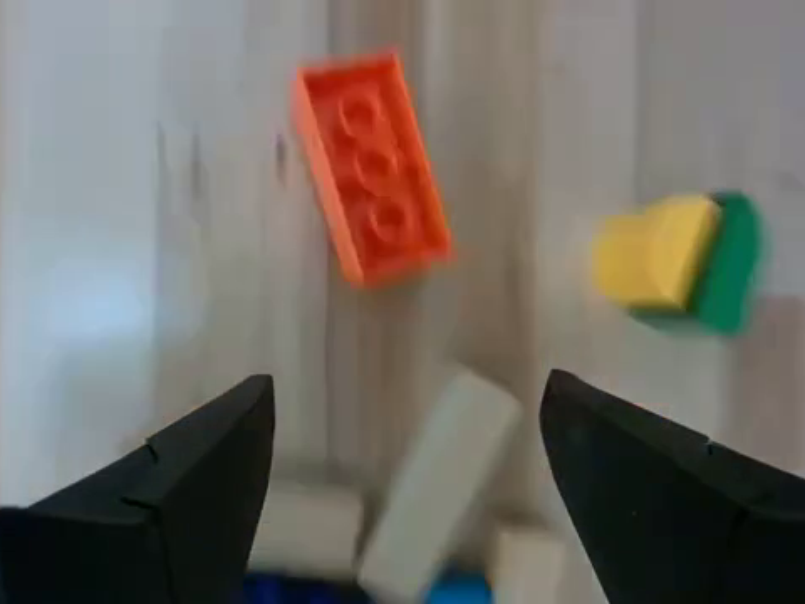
the orange block seen at (371, 166) L-R distance from jaws	0.6 cm to the left
fingertips to the tan block seen at (438, 489)	1.7 cm to the right, then 6.2 cm down, then 5.1 cm forward
